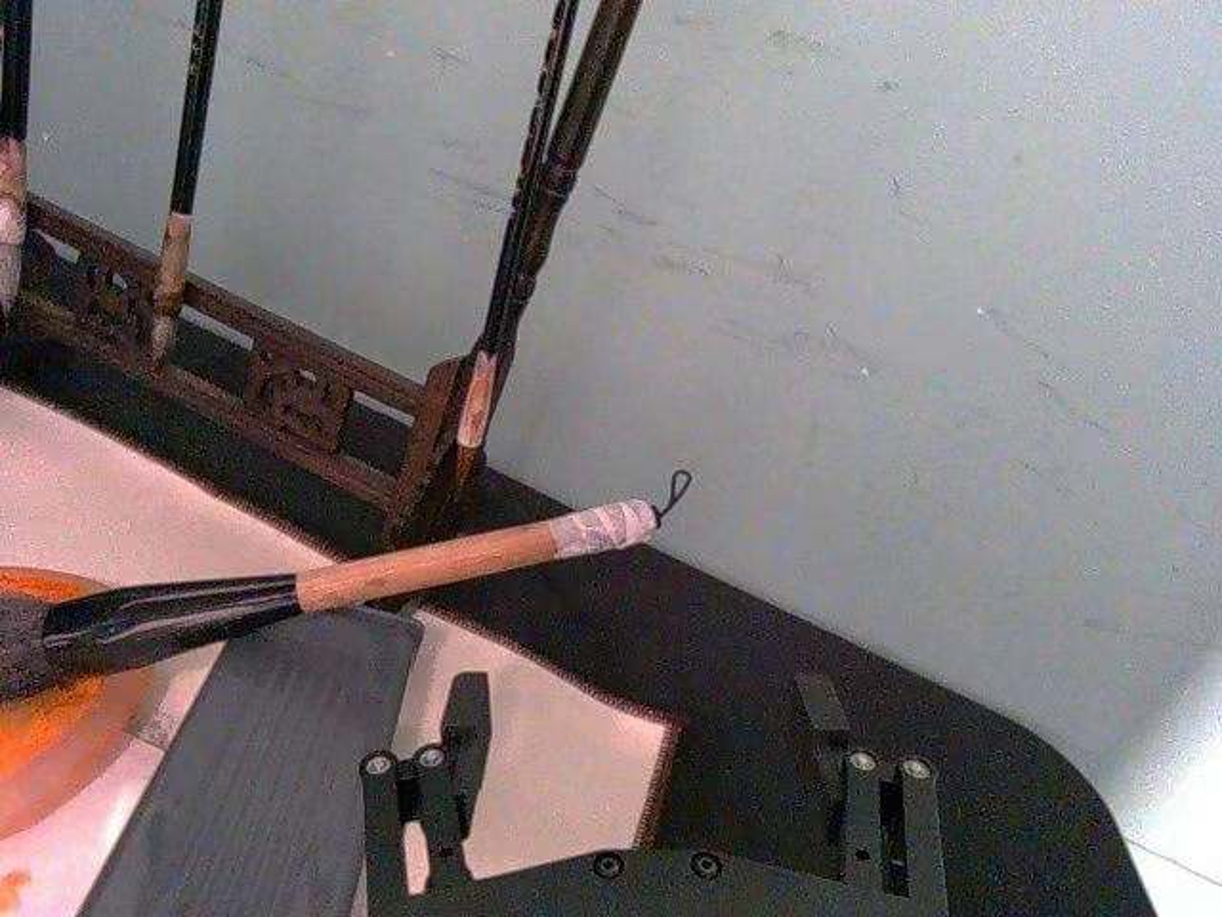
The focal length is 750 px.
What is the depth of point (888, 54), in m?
0.36
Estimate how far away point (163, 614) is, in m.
0.23
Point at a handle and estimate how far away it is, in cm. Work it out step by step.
Location: (613, 526)
Edges: (299, 596), (657, 517)
Apparent size = sqrt((657 - 299)**2 + (596 - 517)**2) = 367 px
Real size ~ 11.6 cm
Depth = focal length * real size / apparent size = 750 * 11.6 / 367 = 23.7 cm
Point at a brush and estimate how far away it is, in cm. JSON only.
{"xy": [138, 625], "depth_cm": 22.7}
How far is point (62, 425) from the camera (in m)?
0.36
